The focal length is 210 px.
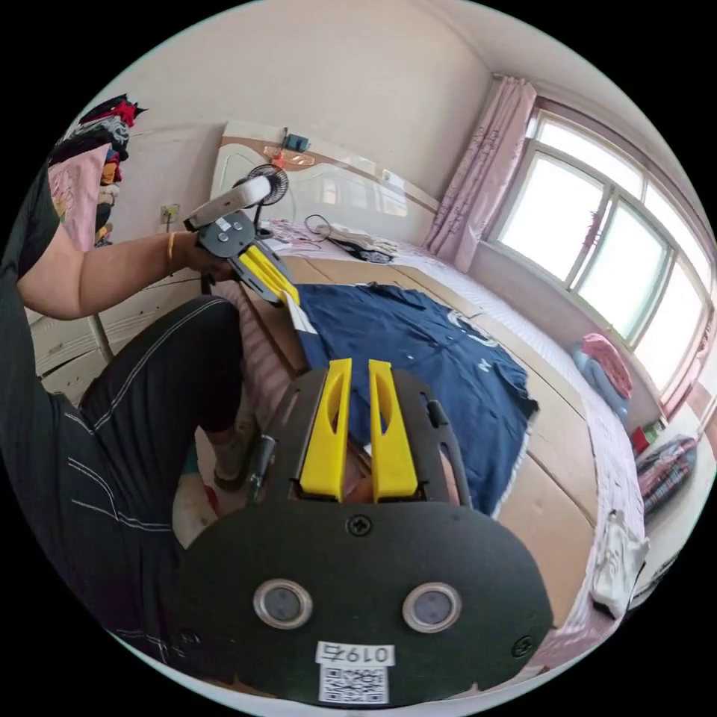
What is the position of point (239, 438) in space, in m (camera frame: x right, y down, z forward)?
(-0.452, 0.283, 0.678)

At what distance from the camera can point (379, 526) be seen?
0.144 ft

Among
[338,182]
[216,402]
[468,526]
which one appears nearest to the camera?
[468,526]

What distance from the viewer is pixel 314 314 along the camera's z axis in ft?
1.495

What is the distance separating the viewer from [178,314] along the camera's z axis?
13.61 inches

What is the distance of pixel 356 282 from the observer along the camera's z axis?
717 mm

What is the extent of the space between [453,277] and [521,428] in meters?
1.539

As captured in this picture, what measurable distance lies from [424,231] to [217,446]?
2.587 metres

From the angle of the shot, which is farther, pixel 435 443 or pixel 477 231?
pixel 477 231

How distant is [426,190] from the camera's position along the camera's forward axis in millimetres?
1701

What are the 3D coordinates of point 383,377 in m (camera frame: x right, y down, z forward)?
(0.012, 0.007, 0.103)

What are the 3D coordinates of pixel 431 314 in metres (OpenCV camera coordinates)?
(0.253, -0.173, 0.711)

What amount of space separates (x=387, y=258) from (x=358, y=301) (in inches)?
29.76

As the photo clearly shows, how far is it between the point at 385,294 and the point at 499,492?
2.033 ft

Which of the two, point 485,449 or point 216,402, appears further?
point 216,402

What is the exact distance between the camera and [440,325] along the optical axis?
0.663 m

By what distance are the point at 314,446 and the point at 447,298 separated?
1.066m

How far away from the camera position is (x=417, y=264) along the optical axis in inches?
54.75

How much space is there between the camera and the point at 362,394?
0.326 m

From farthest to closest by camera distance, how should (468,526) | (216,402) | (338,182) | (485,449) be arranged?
(338,182) → (216,402) → (485,449) → (468,526)

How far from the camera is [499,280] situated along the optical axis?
1873mm

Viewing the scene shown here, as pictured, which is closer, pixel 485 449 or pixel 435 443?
pixel 435 443

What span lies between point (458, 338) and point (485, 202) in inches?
82.74
